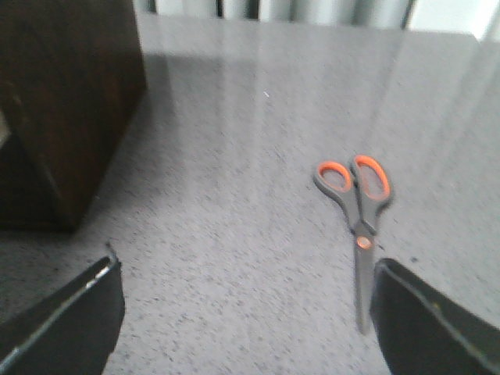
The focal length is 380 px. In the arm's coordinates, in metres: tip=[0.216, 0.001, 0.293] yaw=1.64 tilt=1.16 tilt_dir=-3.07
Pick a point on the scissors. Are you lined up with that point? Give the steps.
Scissors: at (362, 205)
Going straight down, the gripper lands: below the image
Error right in the image ≈ 0.103 m
Error up in the image ≈ 0.182 m
Image right, in the arm's axes = (cos(yaw), sin(yaw)) = (cos(1.64), sin(1.64)) = (-0.069, 0.998)
Image up, in the arm's axes = (-sin(yaw), cos(yaw)) = (-0.998, -0.069)
Move = error right × image right + error up × image up = 0.103 × (-0.069, 0.998) + 0.182 × (-0.998, -0.069) = (-0.189, 0.090) m
Target = tip + move = (0.216, 0.001) + (-0.189, 0.090) = (0.027, 0.091) m
Distance to move = √((-0.189)² + 0.090²) = 0.209 m
Lined up (within 0.02 m)? 0.209 ≥ 0.02, so no
